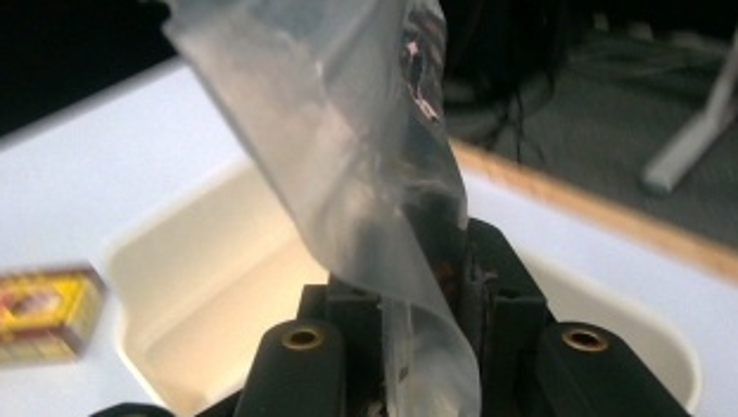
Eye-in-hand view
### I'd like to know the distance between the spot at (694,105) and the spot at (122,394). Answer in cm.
Approx. 173.9 cm

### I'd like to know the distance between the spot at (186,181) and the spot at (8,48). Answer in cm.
Approx. 72.5 cm

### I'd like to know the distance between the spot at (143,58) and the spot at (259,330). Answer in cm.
Approx. 103.1 cm

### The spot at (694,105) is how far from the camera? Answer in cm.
Approx. 156.0 cm

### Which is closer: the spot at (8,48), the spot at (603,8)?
The spot at (8,48)

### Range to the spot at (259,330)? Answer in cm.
Approx. 29.2 cm

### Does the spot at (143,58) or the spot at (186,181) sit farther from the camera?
The spot at (143,58)

